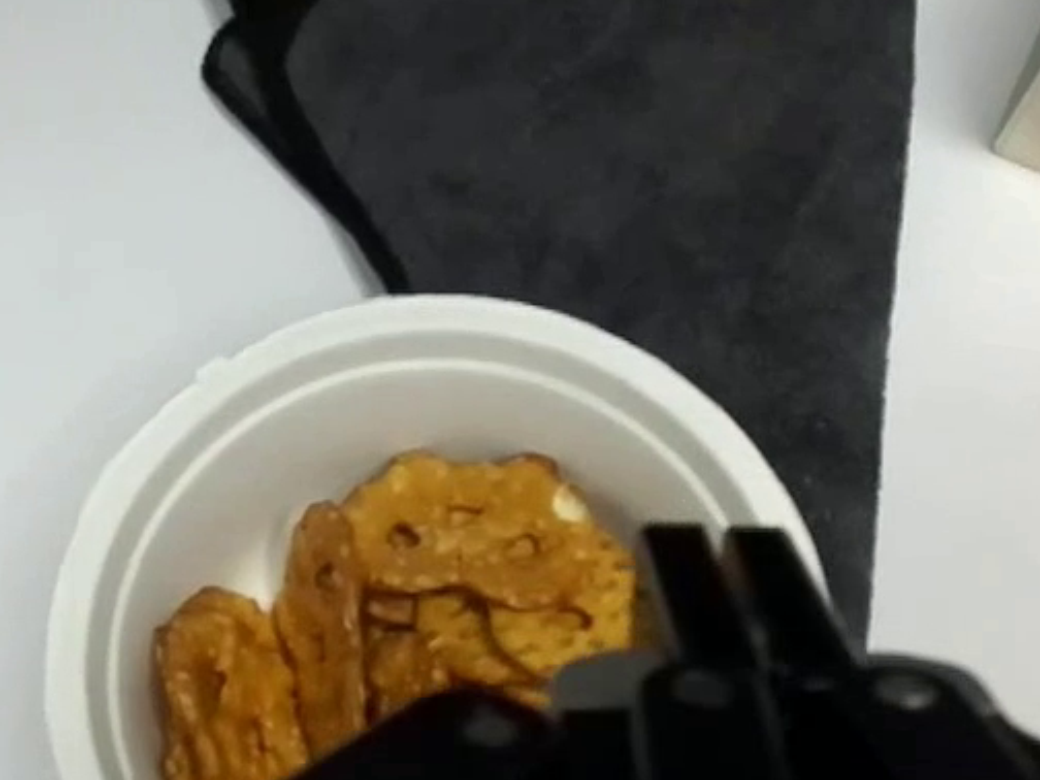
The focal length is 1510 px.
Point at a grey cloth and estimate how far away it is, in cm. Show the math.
Position in the image: (562, 54)
Edges: (258, 136), (905, 168)
Size in the image = √((905 - 258)² + (168 - 136)²) = 648 px
Real size ≈ 17.3 cm
Distance = focal length · real size / size in the image = 1510 · 17.3 / 648 = 40.3 cm
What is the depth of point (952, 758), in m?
0.118
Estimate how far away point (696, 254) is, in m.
0.393
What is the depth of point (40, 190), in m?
0.407
